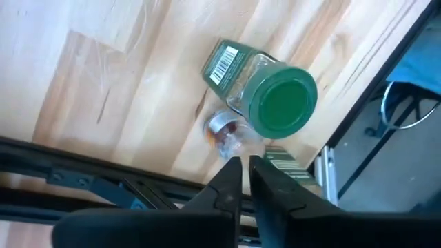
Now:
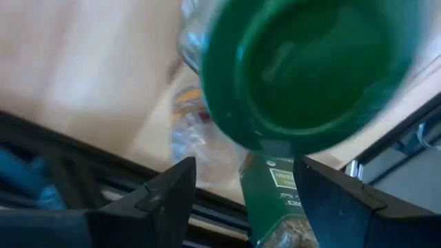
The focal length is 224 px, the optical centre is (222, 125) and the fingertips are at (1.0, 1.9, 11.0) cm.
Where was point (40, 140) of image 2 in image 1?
[121, 172]
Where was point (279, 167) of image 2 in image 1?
[277, 158]
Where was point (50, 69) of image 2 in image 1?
[122, 124]
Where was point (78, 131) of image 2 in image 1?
[138, 162]
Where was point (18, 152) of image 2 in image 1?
[111, 180]
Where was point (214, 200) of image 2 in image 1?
[248, 199]
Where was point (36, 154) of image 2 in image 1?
[119, 181]
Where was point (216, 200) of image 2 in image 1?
[249, 198]
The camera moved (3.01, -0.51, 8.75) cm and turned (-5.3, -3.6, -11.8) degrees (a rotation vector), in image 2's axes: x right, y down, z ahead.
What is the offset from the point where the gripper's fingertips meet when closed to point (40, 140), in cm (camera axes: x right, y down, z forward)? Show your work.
Match in image 1: (121, 172)
Lens distortion: small
With the camera's turn undone = (121, 172) rotated by (5.3, 3.6, 11.8) degrees = (133, 131)
Shift in x = 133 - 40 = 93 px
Pixels from centre = 133 - 222 = -89 px
Depth = (focal length * move right - pixels from centre * move ahead) / shift = (224 * 3.01 - (-89) * 8.75) / 93 = (674.24 - (-778.75)) / 93 = 1452.99 / 93 = 15.6 cm
Right of the camera ~ -12.9 cm
Down from the camera ~ 1.1 cm
Offset = (right, down, depth) - fingertips = (-12.9, 1.1, 15.6) - (1.0, 1.9, 11.0) = (-13.9, -0.8, 4.6) cm
Is that point where the fingertips would close? no
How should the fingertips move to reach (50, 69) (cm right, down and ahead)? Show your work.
Match in image 1: (122, 124)
Lens distortion: small
With the camera's turn undone = (122, 124) rotated by (5.3, 3.6, 11.8) degrees = (142, 85)
Shift in x = 142 - 50 = 92 px
Pixels from centre = 142 - 222 = -80 px
Depth = (focal length * move right - pixels from centre * move ahead) / shift = (224 * 3.01 - (-80) * 8.75) / 92 = (674.24 - (-700)) / 92 = 1374.24 / 92 = 14.9 cm
Right of the camera ~ -11.6 cm
Down from the camera ~ -3.8 cm
Offset = (right, down, depth) - fingertips = (-11.6, -3.8, 14.9) - (1.0, 1.9, 11.0) = (-12.6, -5.7, 3.9) cm
Is that point where the fingertips would close? no
